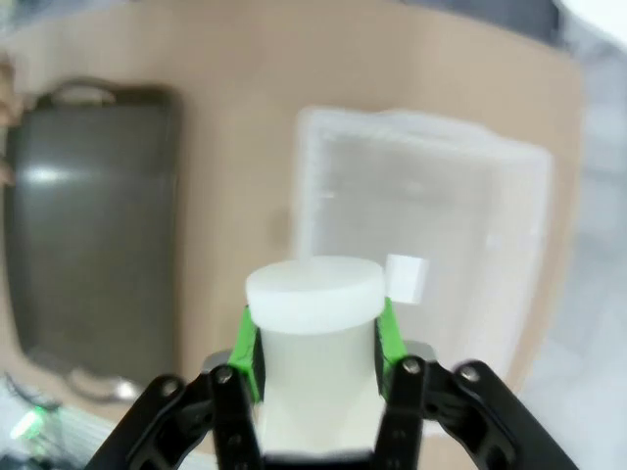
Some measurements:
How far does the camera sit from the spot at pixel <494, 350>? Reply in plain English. The camera is 14.3 in from the spot at pixel <494, 350>.
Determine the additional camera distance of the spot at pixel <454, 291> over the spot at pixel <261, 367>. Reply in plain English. By about 9.7 in.
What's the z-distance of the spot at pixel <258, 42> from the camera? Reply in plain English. The camera is 12.9 in from the spot at pixel <258, 42>.
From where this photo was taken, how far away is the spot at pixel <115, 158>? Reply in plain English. Its depth is about 14.0 in.
